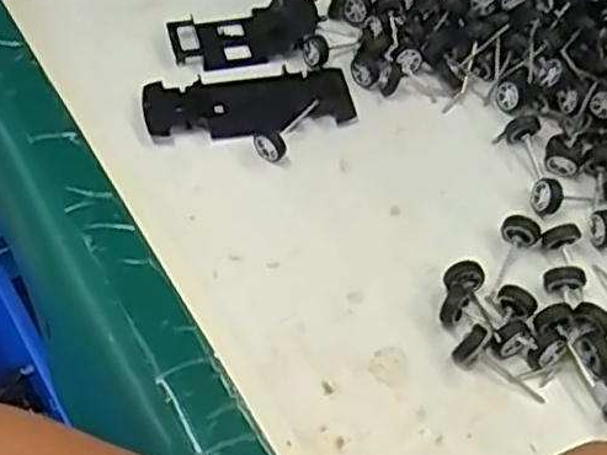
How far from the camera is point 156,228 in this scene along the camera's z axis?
449mm

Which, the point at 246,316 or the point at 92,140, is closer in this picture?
the point at 246,316

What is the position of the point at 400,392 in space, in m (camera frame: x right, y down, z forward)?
(0.046, 0.079, 0.400)

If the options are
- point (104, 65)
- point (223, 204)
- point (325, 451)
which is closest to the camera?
point (325, 451)

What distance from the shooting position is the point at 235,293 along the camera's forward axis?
43.2 cm

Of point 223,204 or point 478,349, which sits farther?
point 223,204

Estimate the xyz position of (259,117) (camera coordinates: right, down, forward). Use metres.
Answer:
(-0.027, -0.065, 0.498)

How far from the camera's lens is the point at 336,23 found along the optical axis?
0.552m

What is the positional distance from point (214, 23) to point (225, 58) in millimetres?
32

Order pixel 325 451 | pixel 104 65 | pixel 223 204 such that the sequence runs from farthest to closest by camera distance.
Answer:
pixel 104 65 > pixel 223 204 > pixel 325 451

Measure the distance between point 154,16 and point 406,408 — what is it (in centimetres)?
31.4

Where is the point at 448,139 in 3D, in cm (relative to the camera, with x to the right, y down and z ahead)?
(8.7, -5.3, 51.4)

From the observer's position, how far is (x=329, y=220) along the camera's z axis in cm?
46.5

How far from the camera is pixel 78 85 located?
0.509m

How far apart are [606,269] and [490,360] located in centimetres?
9.1

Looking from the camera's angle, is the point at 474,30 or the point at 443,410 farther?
the point at 474,30

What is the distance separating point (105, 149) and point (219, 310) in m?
0.129

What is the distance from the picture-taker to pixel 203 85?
520 mm

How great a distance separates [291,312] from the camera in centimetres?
42.6

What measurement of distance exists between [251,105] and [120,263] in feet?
0.440

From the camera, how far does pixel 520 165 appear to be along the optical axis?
19.80 inches

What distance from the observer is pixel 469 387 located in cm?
40.6
